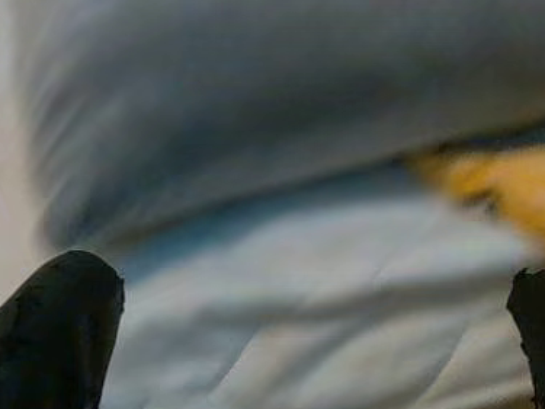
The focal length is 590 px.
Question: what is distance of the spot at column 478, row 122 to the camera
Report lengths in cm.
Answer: It's 34.4 centimetres away.

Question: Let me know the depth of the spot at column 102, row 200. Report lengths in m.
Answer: The camera is 0.278 metres from the spot at column 102, row 200.

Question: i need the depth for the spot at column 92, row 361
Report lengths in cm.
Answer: It's roughly 8.4 centimetres from the lens.

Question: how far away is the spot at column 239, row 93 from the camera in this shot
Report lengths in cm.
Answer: Roughly 29.9 centimetres.

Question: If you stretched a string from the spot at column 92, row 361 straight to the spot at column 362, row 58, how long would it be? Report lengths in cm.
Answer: roughly 25.6 centimetres

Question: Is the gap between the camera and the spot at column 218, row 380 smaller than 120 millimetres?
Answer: no

